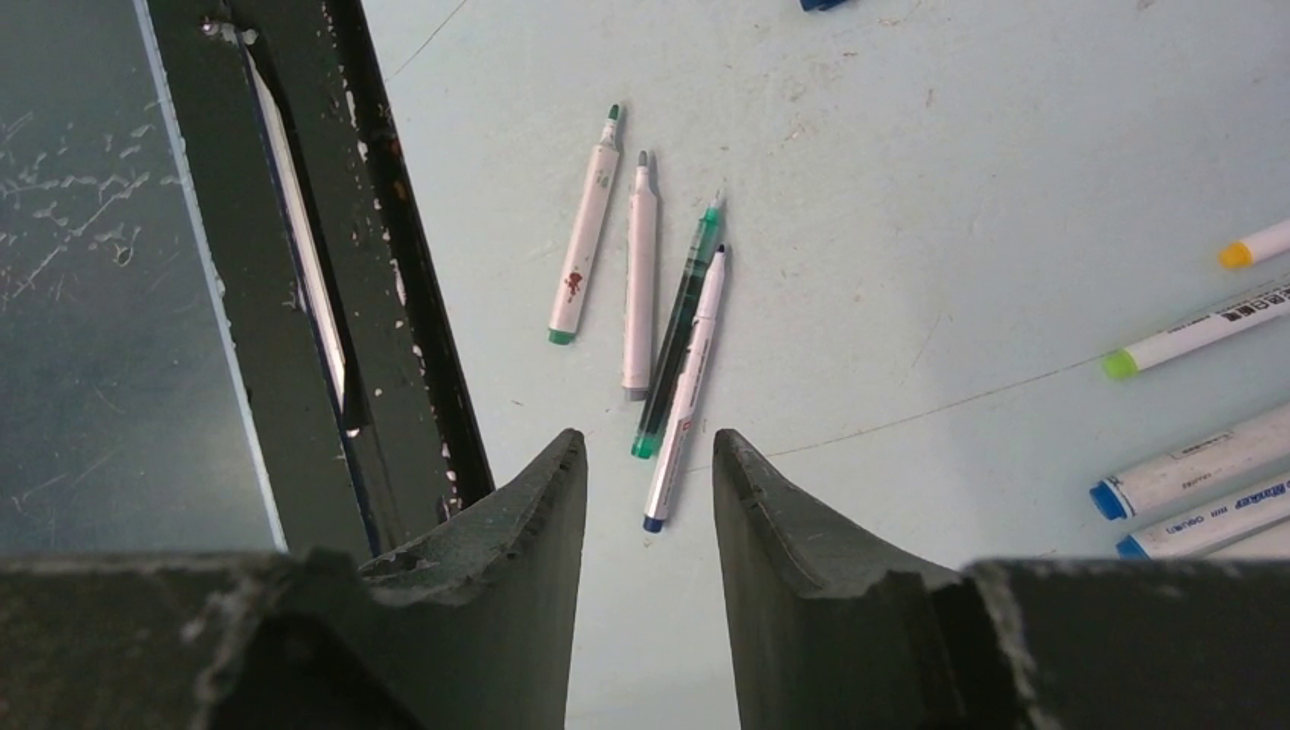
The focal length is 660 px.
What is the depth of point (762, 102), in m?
0.282
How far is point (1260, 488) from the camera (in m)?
0.228
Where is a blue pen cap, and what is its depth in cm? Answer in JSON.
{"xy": [1108, 502], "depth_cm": 23.9}
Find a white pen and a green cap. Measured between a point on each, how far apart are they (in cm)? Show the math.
White pen: pixel (709, 300), depth ≈ 28.6 cm
Green cap: pixel (1117, 364), depth ≈ 24.0 cm
Gap across the image ≈ 15.0 cm
Depth gap = 28.6 - 24.0 = 4.6 cm
Distance = sqrt(gap across the image^2 + depth gap^2) = sqrt(15.0^2 + 4.6^2) = 15.7 cm
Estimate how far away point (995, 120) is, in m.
0.255
